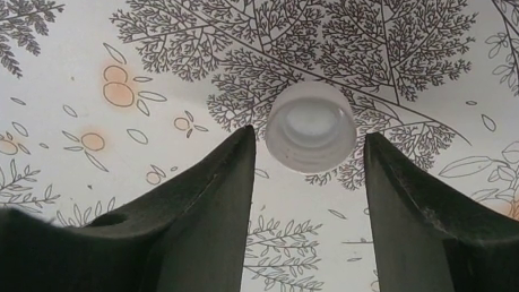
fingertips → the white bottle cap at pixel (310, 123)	6 millimetres.
